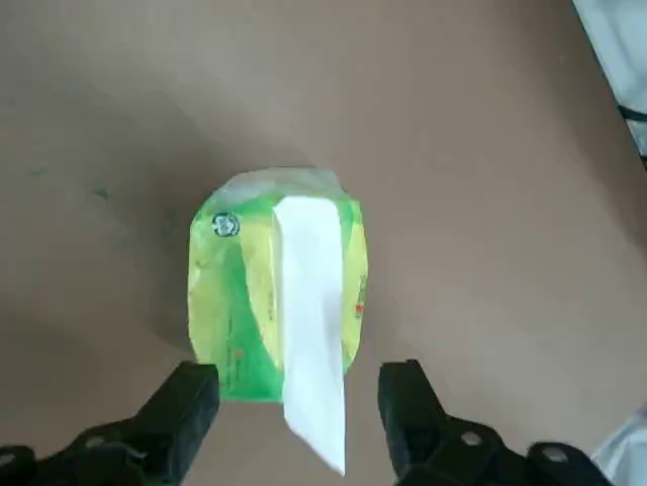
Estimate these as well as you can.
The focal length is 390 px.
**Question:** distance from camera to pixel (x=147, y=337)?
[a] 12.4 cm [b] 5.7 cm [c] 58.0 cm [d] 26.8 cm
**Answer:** [d]

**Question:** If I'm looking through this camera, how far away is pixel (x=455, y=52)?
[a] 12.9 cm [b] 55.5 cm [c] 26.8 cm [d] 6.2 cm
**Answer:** [c]

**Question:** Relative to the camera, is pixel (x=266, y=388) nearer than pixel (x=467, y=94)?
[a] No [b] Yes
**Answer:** [b]

